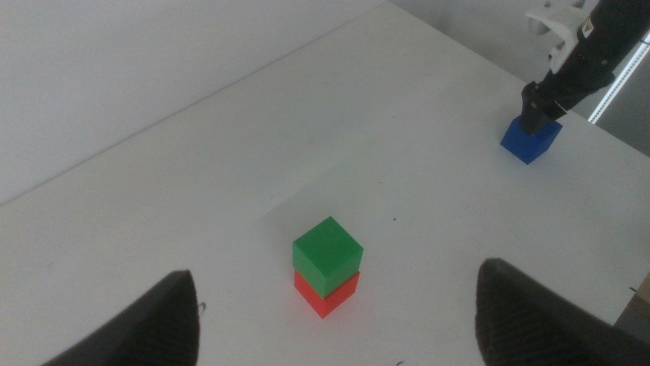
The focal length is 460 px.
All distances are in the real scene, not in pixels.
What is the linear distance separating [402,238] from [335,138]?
0.191 m

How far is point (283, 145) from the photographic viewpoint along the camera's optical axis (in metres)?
0.677

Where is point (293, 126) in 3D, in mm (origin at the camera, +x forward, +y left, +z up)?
(702, 49, 86)

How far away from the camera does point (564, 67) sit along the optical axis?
528 millimetres

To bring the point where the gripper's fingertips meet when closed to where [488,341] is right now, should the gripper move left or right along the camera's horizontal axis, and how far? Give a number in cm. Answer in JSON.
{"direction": "right", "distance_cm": 3.5}

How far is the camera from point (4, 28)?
18.15 inches

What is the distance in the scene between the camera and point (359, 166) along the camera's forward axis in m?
0.654

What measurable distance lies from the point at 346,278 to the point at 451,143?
31.3 cm

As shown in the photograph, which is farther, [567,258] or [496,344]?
[567,258]

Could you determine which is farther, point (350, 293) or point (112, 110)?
point (112, 110)

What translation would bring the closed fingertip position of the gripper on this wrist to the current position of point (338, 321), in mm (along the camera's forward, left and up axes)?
(394, -11, -124)

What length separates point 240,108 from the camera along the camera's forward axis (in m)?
0.727

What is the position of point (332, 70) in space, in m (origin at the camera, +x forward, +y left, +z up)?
(0.787, -0.013, 0.191)

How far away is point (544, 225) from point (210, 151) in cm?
46.5

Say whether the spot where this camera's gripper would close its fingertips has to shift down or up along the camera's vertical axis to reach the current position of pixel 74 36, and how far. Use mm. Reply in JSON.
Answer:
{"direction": "up", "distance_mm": 194}

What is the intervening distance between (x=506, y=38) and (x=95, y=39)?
71.7 centimetres

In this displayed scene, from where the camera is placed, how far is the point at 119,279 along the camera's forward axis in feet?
1.779

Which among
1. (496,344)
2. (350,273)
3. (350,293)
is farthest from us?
(350,293)

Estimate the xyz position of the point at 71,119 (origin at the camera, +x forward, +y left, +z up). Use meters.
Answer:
(0.570, 0.312, 0.078)

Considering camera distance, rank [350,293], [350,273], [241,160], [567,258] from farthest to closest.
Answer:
[241,160], [567,258], [350,293], [350,273]

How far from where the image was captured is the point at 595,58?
0.494m

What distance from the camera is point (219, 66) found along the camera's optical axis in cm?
68.4

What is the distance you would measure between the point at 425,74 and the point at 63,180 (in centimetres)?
57.6

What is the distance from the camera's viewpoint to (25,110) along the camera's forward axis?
0.524 meters

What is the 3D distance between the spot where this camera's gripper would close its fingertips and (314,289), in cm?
36.1

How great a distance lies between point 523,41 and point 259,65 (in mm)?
497
